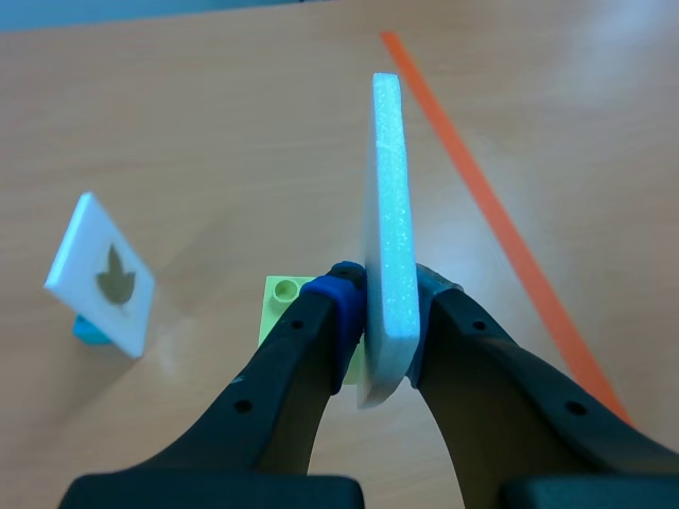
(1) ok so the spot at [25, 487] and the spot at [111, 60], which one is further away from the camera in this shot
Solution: The spot at [111, 60].
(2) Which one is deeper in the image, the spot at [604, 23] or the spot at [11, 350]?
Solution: The spot at [604, 23].
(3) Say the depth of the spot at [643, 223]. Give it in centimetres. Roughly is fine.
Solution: About 33 cm.
